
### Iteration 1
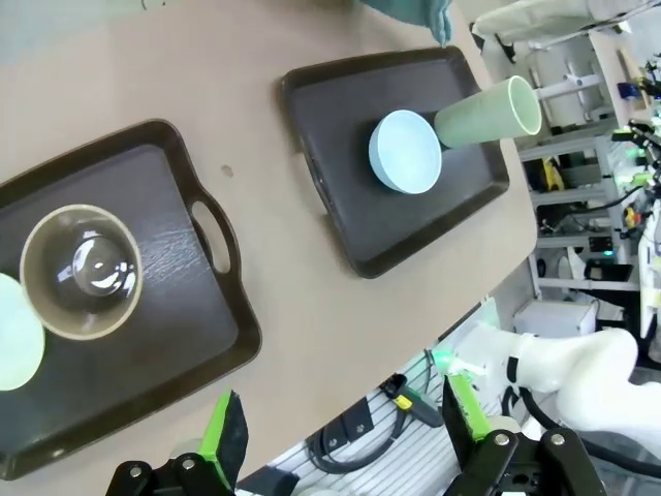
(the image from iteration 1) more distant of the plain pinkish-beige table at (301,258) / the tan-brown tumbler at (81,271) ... the plain pinkish-beige table

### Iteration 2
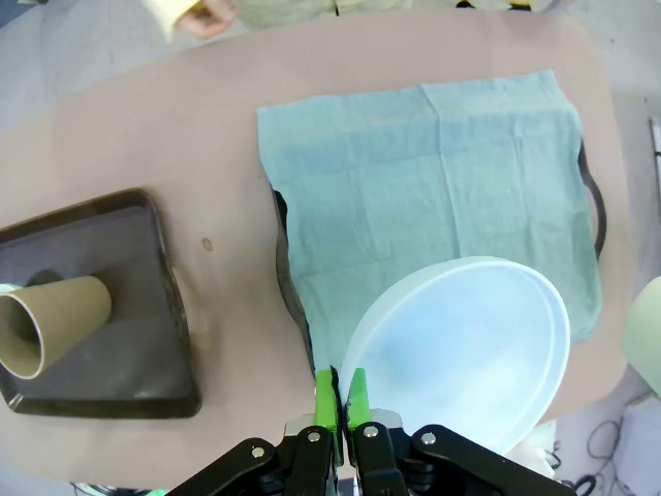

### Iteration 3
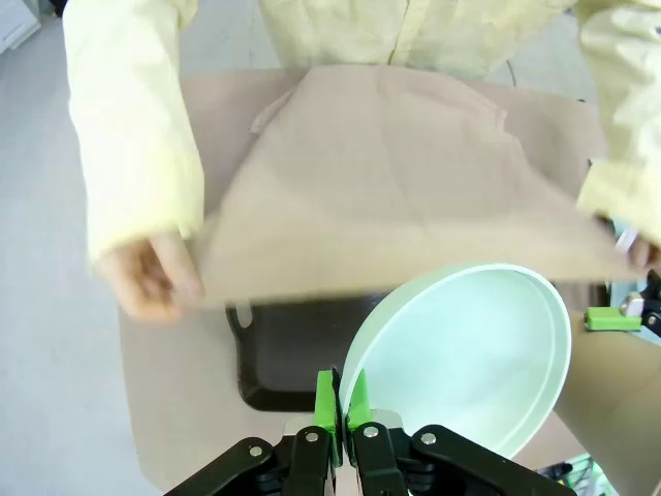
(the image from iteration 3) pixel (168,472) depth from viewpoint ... 43.7 cm

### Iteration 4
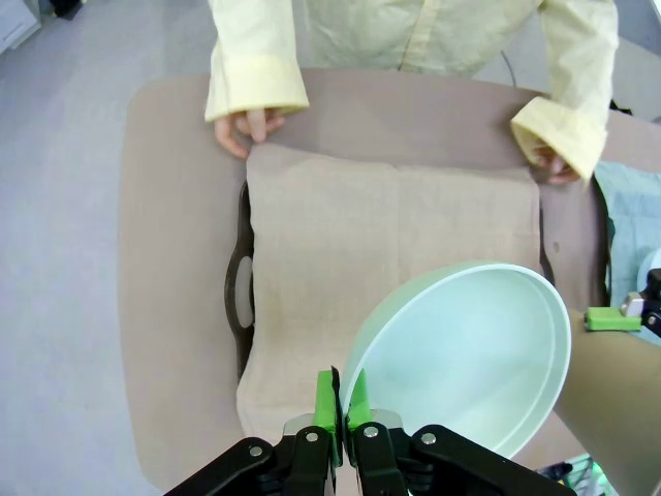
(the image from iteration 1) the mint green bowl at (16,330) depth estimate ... 26.4 cm
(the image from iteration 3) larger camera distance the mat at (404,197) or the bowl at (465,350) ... the mat
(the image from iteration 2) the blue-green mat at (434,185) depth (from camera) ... 40.8 cm
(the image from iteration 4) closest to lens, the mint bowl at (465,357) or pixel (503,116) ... the mint bowl at (465,357)
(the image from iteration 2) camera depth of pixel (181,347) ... 43.0 cm
